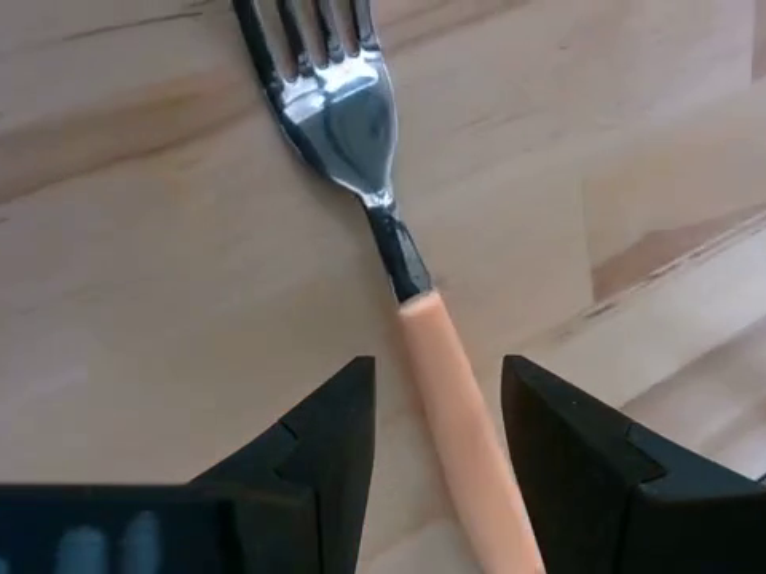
**Question:** relative to the fork at column 332, row 98, is the wooden handle at column 477, row 471 left or right in the picture?
**Answer:** right

**Question:** Toward the fork at column 332, row 98 in the image: is the wooden handle at column 477, row 471 moved up or down?
**Answer:** up

**Question:** If the gripper moves 3 centimeters straight forward, do its fingertips undershoot the position level with the wooden handle at column 477, row 471? Return a boolean.
**Answer:** false

